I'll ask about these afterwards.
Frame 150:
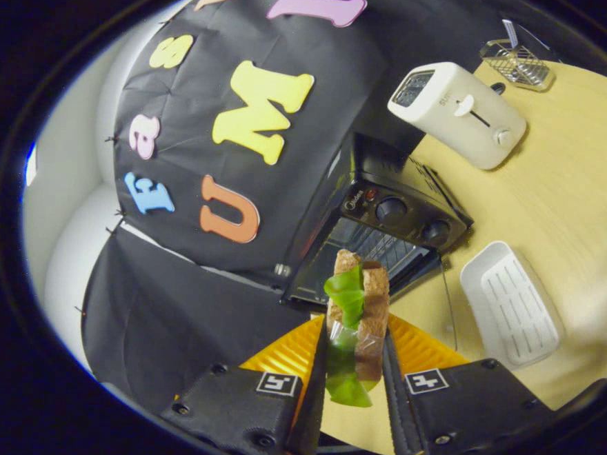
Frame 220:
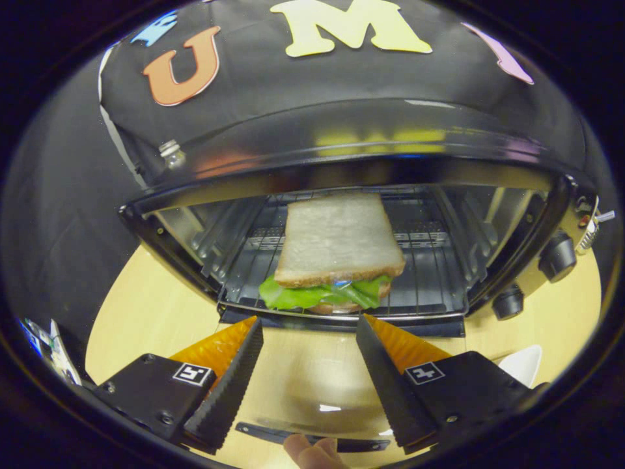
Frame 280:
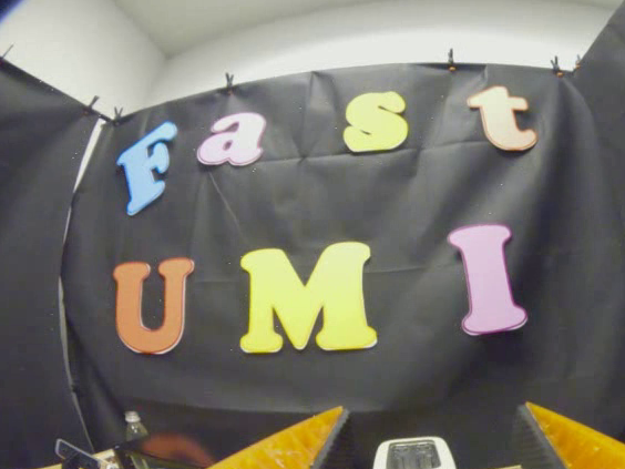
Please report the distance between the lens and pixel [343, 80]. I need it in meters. 1.180
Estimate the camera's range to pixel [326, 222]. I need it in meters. 0.999
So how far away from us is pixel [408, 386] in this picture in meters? 0.772
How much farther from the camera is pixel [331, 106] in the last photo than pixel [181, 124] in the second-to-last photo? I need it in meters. 0.750
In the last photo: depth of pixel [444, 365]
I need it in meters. 0.765
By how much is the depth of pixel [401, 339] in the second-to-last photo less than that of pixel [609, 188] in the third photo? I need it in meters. 0.677
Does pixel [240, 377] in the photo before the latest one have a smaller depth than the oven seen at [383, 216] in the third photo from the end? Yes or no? Yes.
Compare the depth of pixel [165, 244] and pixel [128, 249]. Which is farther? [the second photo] pixel [128, 249]
